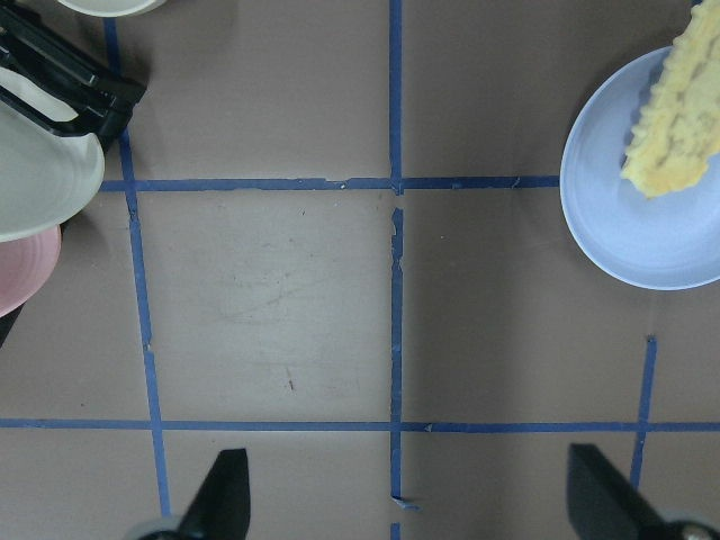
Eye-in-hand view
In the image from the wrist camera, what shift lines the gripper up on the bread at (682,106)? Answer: right 0.245 m and up 0.163 m
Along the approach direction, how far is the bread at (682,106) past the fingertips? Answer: around 0.275 m
